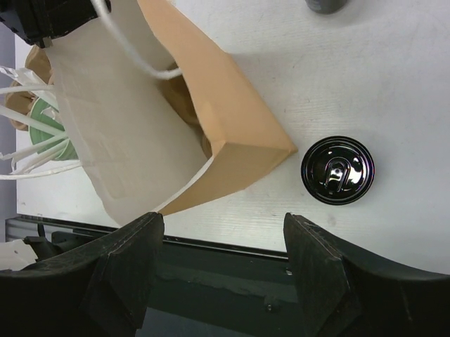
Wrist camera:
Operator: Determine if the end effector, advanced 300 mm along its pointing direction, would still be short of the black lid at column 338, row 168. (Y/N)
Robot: N
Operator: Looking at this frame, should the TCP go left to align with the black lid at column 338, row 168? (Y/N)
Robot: N
